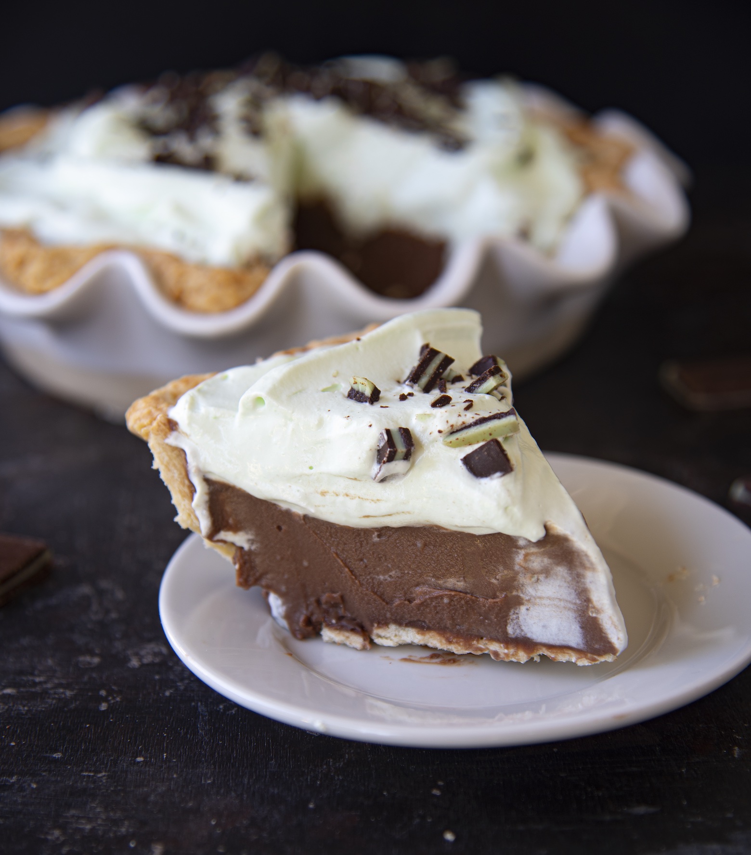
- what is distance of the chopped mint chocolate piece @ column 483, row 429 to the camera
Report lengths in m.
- Estimated at 0.315 metres.
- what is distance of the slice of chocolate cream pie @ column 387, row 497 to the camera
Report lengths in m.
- Estimated at 0.320 metres.
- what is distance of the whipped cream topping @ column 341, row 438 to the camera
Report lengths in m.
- Estimated at 0.320 metres.
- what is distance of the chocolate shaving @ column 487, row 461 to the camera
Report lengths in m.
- Estimated at 0.311 metres.
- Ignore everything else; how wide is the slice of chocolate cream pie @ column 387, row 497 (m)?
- The slice of chocolate cream pie @ column 387, row 497: about 0.087 metres.
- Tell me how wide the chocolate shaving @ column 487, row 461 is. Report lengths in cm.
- Something like 1.1 centimetres.
